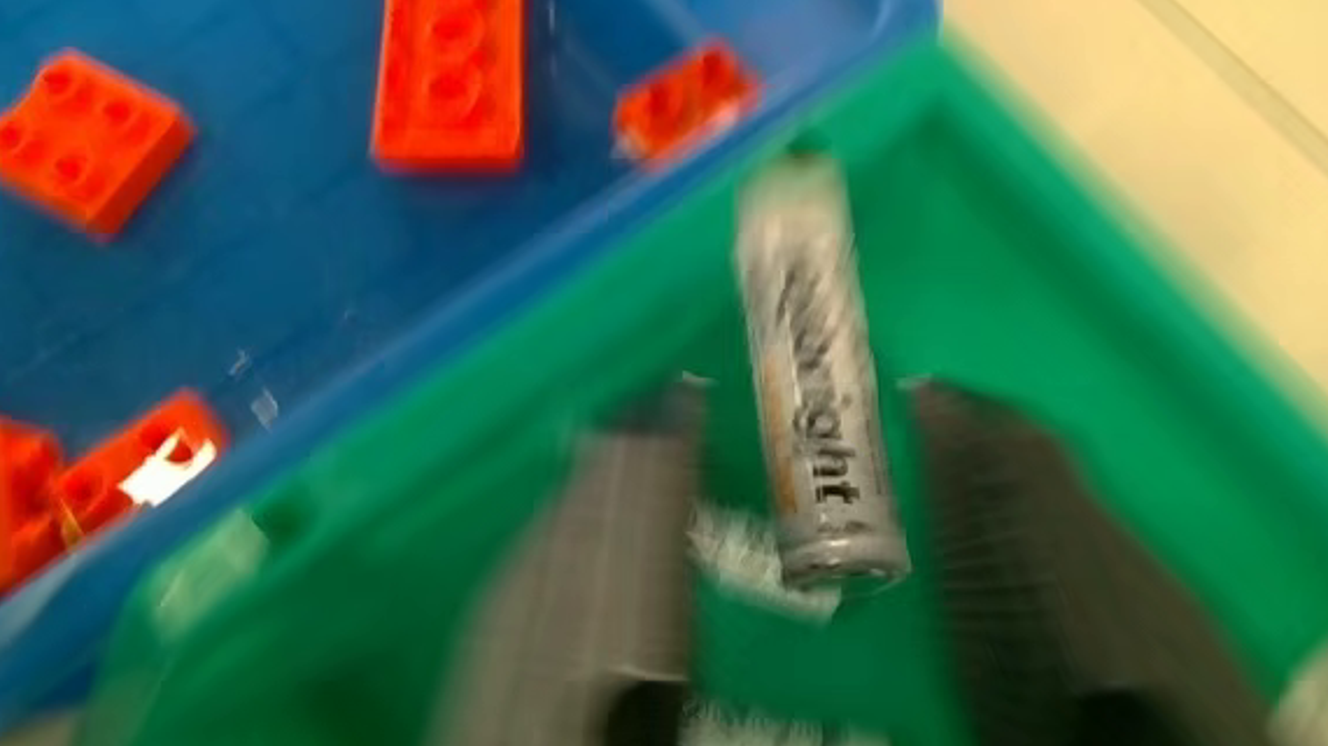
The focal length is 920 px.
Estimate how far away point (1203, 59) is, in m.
0.253
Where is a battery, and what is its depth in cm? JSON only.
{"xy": [839, 537], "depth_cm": 10.2}
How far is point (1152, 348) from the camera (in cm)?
13.5
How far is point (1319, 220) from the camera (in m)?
0.239
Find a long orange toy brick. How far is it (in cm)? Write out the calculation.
Position in the image: (89, 141)
Edges: (19, 103), (155, 184)
Size in pixels = √((155 - 19)² + (184 - 103)²) = 158 px
Actual size ≈ 3.3 cm
Depth = focal length × actual size / size in pixels = 920 × 3.3 / 158 = 19.2 cm
